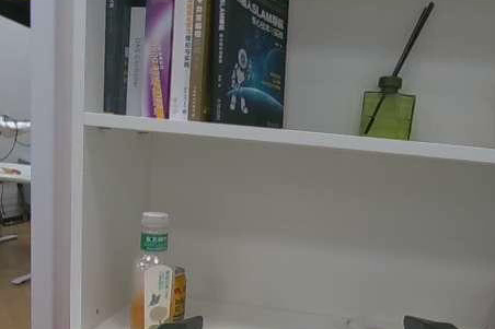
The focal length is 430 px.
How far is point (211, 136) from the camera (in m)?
0.528
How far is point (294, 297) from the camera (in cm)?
83.8
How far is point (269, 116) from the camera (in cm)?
72.8
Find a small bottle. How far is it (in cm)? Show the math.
Position in the image: (393, 113)
Opposite edges: (362, 104), (413, 109)
Size in the image = √((413 - 362)² + (109 - 104)²) = 51 px
True size ≈ 8.5 cm
Depth = focal length · true size / size in the image = 430 · 8.5 / 51 = 71.7 cm
